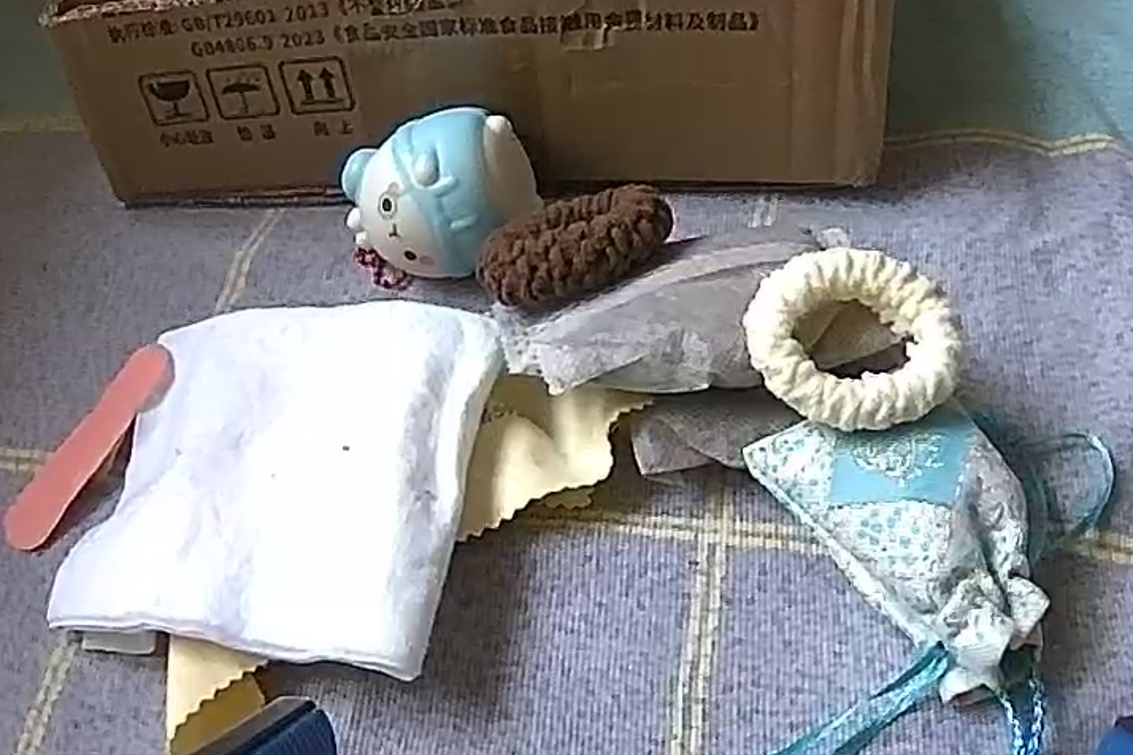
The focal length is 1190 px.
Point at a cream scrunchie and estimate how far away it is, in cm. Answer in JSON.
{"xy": [800, 297], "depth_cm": 25.2}
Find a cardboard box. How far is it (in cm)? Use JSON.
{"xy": [641, 40], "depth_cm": 30.6}
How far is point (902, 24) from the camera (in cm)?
41.0
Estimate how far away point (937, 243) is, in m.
0.328
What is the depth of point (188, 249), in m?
0.340
